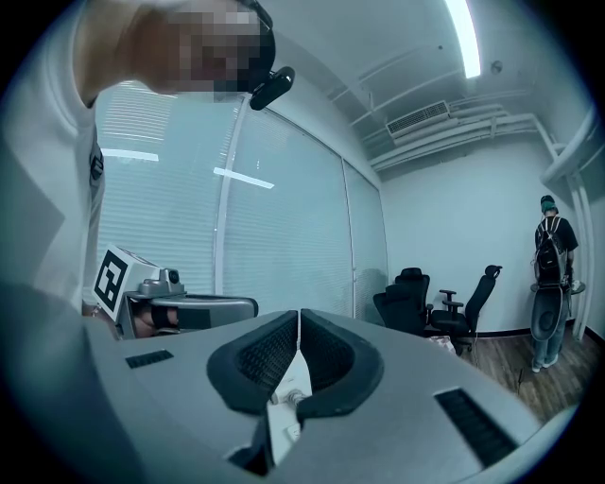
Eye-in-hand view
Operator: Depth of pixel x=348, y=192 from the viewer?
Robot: I'd estimate 1.42 m.
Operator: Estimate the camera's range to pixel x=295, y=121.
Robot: It's about 1.02 m away.
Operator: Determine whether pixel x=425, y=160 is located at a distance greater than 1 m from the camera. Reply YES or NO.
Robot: YES
